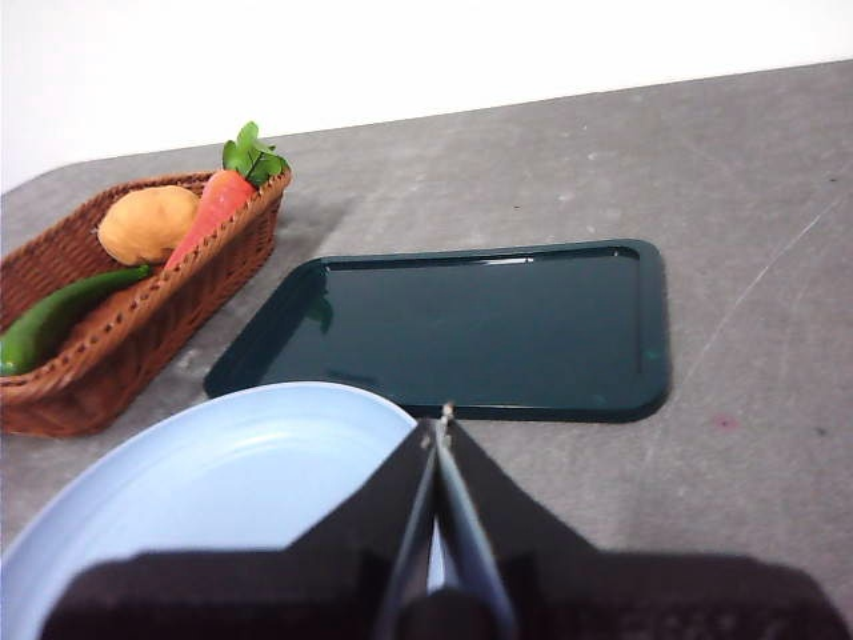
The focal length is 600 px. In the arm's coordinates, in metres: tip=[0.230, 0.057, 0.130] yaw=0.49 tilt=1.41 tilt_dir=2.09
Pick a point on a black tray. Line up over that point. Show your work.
Black tray: pixel (523, 332)
Spot straight below the gripper: below the image
Offset right in the image ≈ 0.032 m
Offset up in the image ≈ 0.204 m
Image right, in the arm's axes = (cos(yaw), sin(yaw)) = (cos(0.49), sin(0.49)) = (0.882, 0.471)
Image up, in the arm's axes = (-sin(yaw), cos(yaw)) = (-0.471, 0.882)
Move = offset right * image right + offset up * image up = 0.032 * (0.882, 0.471) + 0.204 * (-0.471, 0.882) = (-0.068, 0.195) m
New position = tip + move = (0.230, 0.057) + (-0.068, 0.195) = (0.162, 0.252) m
Length of the move = sqrt((-0.068)^2 + 0.195^2) = 0.207 m
Lined up before the move (within 0.02 m)? 0.207 >= 0.02, so no
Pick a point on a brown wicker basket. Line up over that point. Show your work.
Brown wicker basket: pixel (125, 340)
Spot straight below the gripper: below the image
Offset right in the image ≈ -0.189 m
Offset up in the image ≈ 0.195 m
Image right, in the arm's axes = (cos(yaw), sin(yaw)) = (cos(0.49), sin(0.49)) = (0.882, 0.471)
Image up, in the arm's axes = (-sin(yaw), cos(yaw)) = (-0.471, 0.882)
Move = offset right * image right + offset up * image up = -0.189 * (0.882, 0.471) + 0.195 * (-0.471, 0.882) = (-0.259, 0.083) m
New position = tip + move = (0.230, 0.057) + (-0.259, 0.083) = (-0.029, 0.140) m
Length of the move = sqrt((-0.259)^2 + 0.083^2) = 0.272 m
Lined up before the move (within 0.02 m)? 0.272 >= 0.02, so no
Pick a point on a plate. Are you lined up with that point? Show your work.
Plate: pixel (247, 467)
Spot straight below the gripper: below the image
Offset right in the image ≈ -0.118 m
Offset up in the image ≈ 0.134 m
Image right, in the arm's axes = (cos(yaw), sin(yaw)) = (cos(0.49), sin(0.49)) = (0.882, 0.471)
Image up, in the arm's axes = (-sin(yaw), cos(yaw)) = (-0.471, 0.882)
Move = offset right * image right + offset up * image up = -0.118 * (0.882, 0.471) + 0.134 * (-0.471, 0.882) = (-0.167, 0.063) m
New position = tip + move = (0.230, 0.057) + (-0.167, 0.063) = (0.063, 0.120) m
Length of the move = sqrt((-0.167)^2 + 0.063^2) = 0.178 m
Lined up (within 0.02 m)? 0.178 >= 0.02, so no
